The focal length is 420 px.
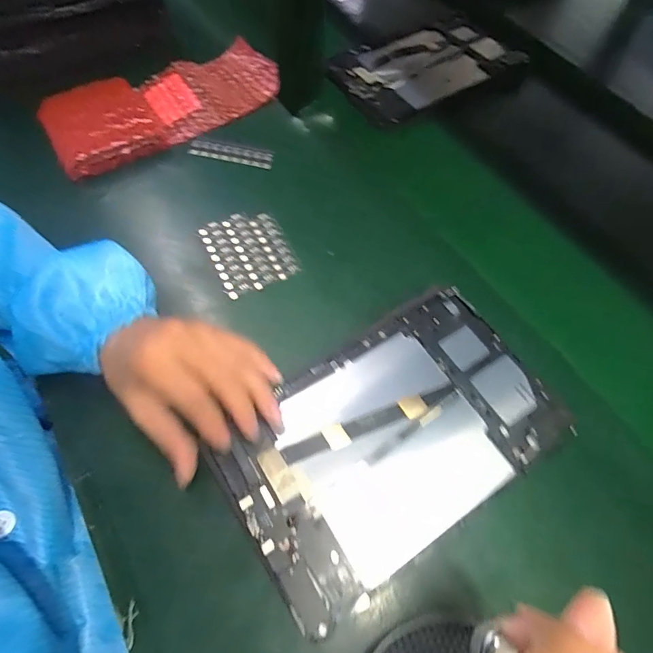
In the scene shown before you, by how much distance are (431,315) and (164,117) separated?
38.9 centimetres

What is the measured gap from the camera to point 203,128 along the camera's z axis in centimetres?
49.0

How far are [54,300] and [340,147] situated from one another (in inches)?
13.46

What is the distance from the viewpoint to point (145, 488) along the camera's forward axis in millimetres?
317

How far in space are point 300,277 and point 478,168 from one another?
0.798ft

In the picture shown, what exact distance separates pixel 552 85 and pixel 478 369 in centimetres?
44.6

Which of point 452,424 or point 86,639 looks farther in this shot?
point 86,639

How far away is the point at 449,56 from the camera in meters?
0.557

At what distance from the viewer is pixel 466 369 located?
1.088 ft

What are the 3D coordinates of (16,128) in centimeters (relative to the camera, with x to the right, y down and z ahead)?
(-37.4, -23.9, 50.9)

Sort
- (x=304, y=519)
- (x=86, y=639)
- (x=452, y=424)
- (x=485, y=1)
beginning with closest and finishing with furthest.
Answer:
1. (x=304, y=519)
2. (x=452, y=424)
3. (x=86, y=639)
4. (x=485, y=1)

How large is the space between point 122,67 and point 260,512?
554 millimetres

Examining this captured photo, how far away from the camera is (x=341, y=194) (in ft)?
1.502

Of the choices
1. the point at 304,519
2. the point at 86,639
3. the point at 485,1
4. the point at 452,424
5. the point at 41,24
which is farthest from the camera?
the point at 485,1

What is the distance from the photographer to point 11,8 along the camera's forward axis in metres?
0.472

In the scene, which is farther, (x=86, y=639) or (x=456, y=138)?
(x=456, y=138)

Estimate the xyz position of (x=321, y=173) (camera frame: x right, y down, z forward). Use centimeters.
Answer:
(-0.6, -17.0, 47.0)

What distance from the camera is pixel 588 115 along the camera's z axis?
0.539m

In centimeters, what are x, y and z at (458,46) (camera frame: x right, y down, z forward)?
(17.6, -37.3, 56.1)

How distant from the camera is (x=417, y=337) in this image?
34.4 cm

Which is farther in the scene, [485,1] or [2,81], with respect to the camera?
[485,1]

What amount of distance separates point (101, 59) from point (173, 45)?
88 mm

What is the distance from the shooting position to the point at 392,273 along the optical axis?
1.374 feet
